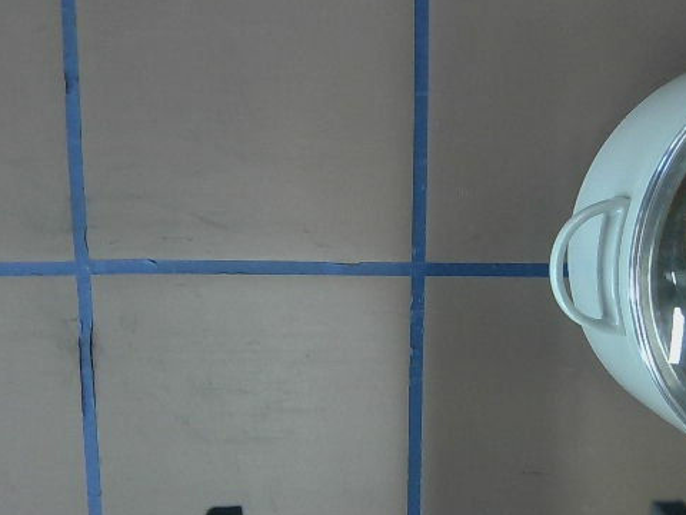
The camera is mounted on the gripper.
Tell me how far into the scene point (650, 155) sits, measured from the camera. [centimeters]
33.7 centimeters
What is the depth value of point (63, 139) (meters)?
0.482 meters
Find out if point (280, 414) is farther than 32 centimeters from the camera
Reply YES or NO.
YES
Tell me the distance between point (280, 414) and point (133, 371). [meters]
0.112 meters
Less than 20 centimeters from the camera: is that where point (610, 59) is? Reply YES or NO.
NO
